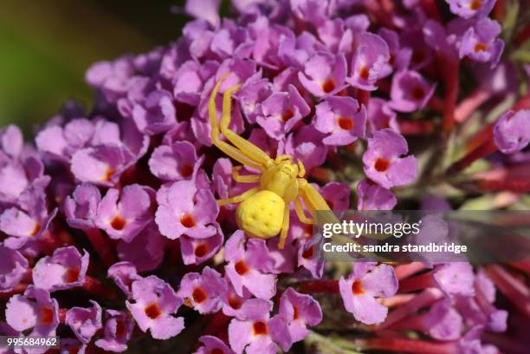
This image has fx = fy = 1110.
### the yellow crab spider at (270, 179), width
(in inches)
0.4 in

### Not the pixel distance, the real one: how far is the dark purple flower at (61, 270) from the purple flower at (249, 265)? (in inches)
0.8 in

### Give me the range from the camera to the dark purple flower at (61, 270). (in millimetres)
117 mm

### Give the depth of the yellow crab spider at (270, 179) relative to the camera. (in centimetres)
12.0 cm

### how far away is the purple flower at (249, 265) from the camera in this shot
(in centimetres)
11.5 cm

